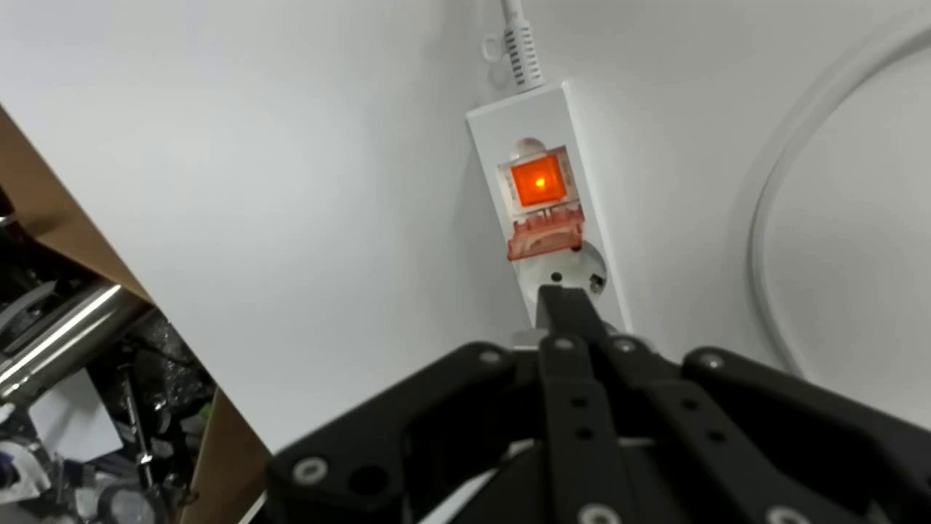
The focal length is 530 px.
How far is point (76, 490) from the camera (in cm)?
85.5
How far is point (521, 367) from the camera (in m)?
0.128
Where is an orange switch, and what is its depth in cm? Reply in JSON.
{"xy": [538, 175], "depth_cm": 23.6}
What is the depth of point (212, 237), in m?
0.341
